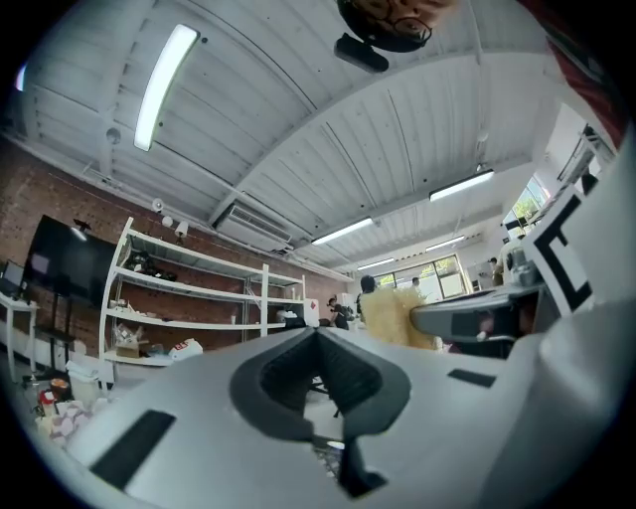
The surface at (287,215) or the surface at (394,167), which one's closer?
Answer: surface at (394,167)
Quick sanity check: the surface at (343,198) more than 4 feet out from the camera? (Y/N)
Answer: Y
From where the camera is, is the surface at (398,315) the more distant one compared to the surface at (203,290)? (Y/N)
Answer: N
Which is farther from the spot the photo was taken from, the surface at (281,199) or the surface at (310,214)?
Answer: surface at (310,214)
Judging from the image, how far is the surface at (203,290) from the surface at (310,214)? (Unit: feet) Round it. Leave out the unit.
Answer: 7
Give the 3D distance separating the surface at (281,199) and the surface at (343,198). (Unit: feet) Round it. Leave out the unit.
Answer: 3
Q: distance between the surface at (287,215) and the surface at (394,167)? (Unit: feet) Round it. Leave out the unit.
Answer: 6
